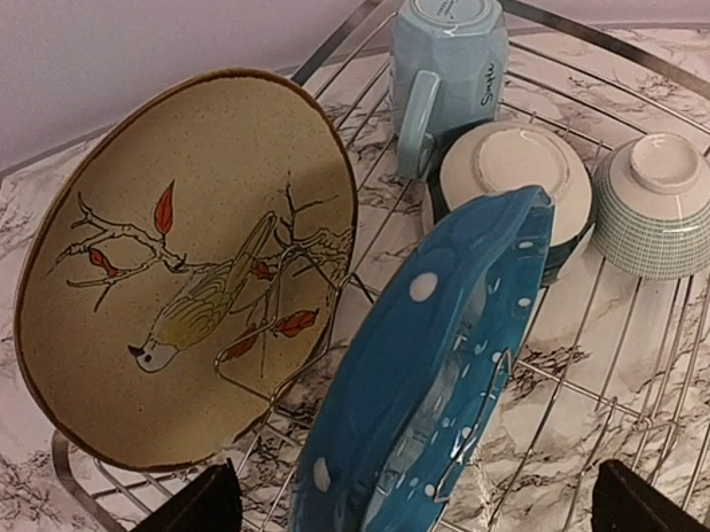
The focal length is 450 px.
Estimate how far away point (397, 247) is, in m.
0.329
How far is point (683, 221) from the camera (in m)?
0.244
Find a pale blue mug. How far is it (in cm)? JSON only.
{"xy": [450, 38], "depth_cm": 23.5}
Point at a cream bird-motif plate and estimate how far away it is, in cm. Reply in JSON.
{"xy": [194, 241], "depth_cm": 18.7}
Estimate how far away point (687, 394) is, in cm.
27.8
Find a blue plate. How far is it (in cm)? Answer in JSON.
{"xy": [418, 383], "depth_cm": 9.6}
